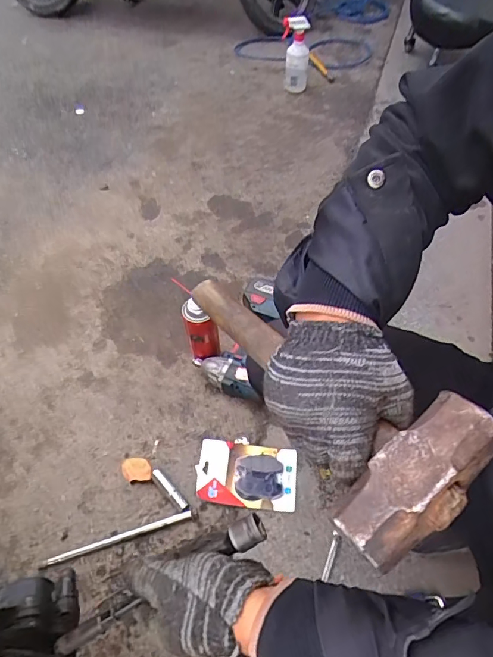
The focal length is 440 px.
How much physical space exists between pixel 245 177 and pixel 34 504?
3.101ft

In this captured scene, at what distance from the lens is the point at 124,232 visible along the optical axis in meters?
1.07

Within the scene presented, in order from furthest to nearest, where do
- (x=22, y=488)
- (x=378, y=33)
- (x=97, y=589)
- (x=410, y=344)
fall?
(x=378, y=33), (x=22, y=488), (x=97, y=589), (x=410, y=344)

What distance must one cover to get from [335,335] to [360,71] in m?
1.66

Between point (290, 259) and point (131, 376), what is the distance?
0.54 meters

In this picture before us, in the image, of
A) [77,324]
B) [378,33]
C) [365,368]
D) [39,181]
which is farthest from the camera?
[378,33]

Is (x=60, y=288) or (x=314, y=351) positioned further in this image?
(x=60, y=288)

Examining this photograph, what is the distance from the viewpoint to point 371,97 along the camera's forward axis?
148.5 centimetres

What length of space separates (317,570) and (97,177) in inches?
41.06

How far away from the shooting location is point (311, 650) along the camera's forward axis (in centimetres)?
28.5

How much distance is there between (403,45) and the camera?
64.31 inches

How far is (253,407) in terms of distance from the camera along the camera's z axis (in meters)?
0.82

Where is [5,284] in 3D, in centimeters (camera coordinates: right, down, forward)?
(-56.6, -10.3, 102.3)

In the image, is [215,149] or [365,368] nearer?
[365,368]

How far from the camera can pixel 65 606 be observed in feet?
1.21

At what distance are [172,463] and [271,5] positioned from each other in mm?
1727

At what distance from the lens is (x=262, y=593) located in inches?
12.71

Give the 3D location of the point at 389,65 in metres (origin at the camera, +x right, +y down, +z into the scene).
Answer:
(0.514, -0.943, 1.564)

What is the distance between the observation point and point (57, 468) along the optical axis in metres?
0.76

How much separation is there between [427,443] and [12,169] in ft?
4.55

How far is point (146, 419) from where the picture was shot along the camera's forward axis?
0.81 metres

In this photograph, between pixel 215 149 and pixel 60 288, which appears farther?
pixel 215 149

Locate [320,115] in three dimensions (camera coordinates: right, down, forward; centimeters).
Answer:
(23.9, -68.8, 140.5)
